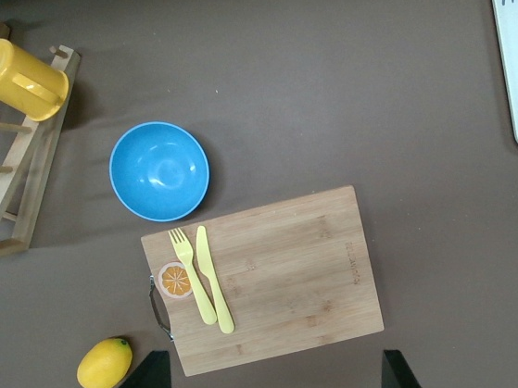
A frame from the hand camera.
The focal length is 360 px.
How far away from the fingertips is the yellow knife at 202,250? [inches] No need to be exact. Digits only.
16
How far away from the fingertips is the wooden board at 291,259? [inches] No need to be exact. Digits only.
15
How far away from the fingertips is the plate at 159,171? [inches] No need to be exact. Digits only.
17
